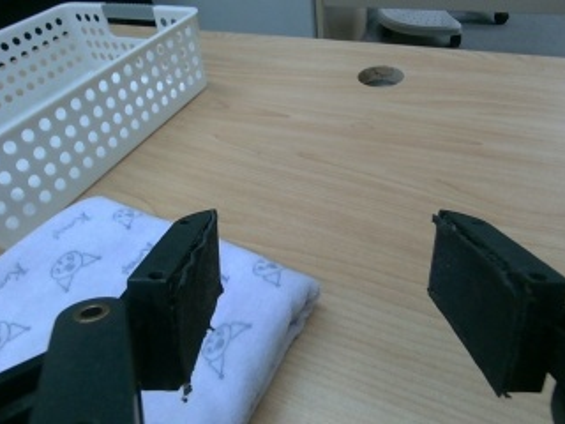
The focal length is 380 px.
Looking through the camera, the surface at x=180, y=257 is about 8 cm away.
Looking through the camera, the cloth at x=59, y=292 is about 22 cm away.
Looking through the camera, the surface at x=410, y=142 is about 32 cm away.
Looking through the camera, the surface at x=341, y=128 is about 35 cm away.
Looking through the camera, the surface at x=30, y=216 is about 29 cm away.
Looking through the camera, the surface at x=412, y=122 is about 35 cm away.
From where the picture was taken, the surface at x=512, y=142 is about 31 cm away.
